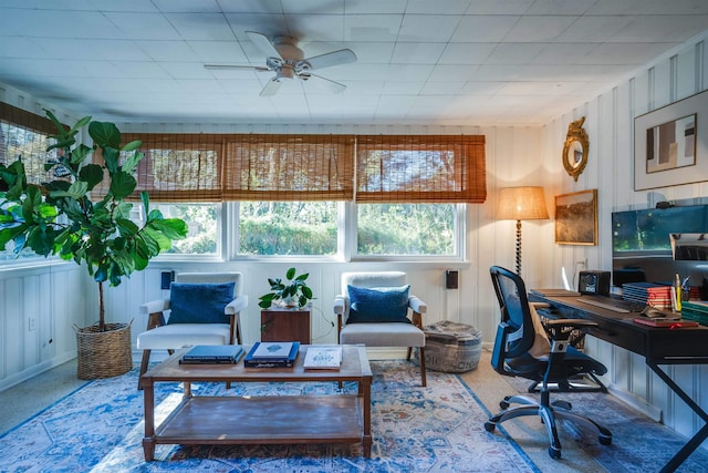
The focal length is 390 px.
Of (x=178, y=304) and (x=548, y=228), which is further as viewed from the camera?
(x=548, y=228)

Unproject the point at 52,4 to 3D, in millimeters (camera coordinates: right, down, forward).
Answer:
(-1513, -1160, 1936)

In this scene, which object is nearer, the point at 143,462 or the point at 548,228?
the point at 143,462

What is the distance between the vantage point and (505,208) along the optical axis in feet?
11.8

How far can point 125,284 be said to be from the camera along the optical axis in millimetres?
3773

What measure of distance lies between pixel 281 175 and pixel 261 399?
2135 mm

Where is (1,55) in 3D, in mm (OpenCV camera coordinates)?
(-2277, -1165, 2492)

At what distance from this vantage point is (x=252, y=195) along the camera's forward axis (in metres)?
3.80

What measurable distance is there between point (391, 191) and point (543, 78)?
1599 millimetres

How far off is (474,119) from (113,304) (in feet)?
13.0

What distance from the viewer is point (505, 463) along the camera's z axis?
2.00 metres

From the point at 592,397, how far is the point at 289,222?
9.74 feet

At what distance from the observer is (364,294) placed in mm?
3303

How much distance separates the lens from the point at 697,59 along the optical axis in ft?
7.26

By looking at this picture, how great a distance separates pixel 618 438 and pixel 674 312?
80cm

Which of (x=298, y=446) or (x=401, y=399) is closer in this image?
(x=298, y=446)

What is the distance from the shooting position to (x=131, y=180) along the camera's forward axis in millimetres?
2912

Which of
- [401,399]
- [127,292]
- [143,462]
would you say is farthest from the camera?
[127,292]

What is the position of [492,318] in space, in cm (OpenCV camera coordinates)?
(140, 83, 390)

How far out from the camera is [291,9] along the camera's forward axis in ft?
6.41

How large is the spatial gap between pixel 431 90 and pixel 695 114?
1.63 meters

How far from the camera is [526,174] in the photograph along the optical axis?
3.90 meters

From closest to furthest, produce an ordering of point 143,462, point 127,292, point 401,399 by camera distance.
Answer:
point 143,462 → point 401,399 → point 127,292
